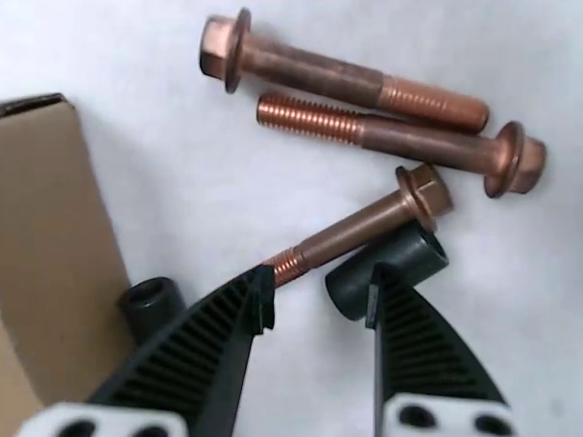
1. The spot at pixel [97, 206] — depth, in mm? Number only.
149
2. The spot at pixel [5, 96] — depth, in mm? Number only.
140
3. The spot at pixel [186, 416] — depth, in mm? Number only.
80
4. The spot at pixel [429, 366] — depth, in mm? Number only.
89
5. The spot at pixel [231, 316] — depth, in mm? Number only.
112
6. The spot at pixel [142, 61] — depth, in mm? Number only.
132
